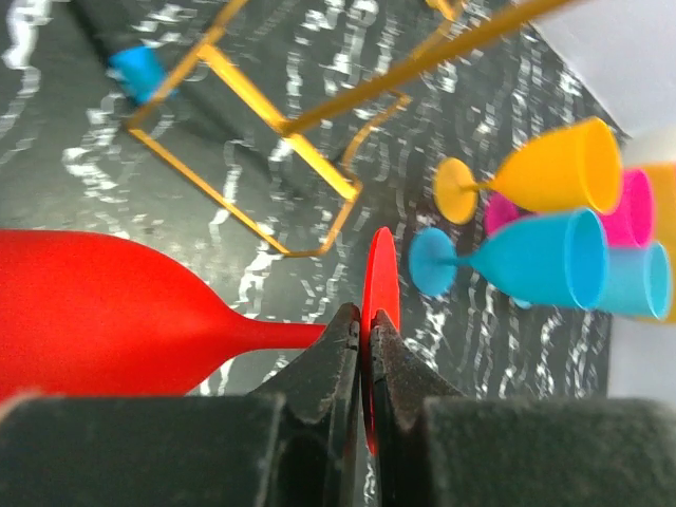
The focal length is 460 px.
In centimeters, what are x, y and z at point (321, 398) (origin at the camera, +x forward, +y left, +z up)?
(7.4, 0.2, -2.3)

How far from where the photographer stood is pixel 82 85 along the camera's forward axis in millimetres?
295

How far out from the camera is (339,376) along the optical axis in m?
0.09

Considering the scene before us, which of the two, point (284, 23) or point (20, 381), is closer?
point (20, 381)

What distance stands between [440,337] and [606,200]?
21.7cm

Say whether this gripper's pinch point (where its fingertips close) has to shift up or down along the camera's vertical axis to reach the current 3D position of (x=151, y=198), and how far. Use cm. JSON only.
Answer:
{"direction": "up", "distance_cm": 5.7}

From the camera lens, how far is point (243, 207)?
0.36 meters

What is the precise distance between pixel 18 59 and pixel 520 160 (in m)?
0.39

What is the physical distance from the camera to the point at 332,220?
41.0 cm

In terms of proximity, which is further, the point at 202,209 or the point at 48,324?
the point at 202,209

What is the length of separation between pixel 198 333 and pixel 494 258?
0.30 metres

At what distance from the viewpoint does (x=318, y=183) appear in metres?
0.40

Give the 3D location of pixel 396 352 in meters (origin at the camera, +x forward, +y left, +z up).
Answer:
(0.099, -0.013, -0.021)

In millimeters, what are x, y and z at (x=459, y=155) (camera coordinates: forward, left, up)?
(530, -145, 115)

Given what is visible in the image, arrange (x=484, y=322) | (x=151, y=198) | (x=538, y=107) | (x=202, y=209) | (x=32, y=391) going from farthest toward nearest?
(x=538, y=107) → (x=484, y=322) → (x=202, y=209) → (x=151, y=198) → (x=32, y=391)

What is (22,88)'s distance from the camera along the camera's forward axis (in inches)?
10.87

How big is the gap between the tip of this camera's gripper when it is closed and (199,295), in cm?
6.0

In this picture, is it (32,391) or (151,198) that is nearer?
(32,391)

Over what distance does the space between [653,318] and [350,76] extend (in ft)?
1.33

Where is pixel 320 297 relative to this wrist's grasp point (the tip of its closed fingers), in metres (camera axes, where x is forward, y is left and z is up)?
(0.251, 0.023, -0.019)

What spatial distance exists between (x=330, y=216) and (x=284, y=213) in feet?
0.15

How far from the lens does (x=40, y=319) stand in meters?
0.15

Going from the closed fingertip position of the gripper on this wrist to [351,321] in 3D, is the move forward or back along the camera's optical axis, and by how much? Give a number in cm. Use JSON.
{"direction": "back", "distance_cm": 2.6}

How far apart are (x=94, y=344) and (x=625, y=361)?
912mm

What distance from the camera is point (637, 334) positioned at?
0.80 meters

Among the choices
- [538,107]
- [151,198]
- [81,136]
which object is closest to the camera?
[81,136]

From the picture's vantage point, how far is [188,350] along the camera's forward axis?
15.8 cm
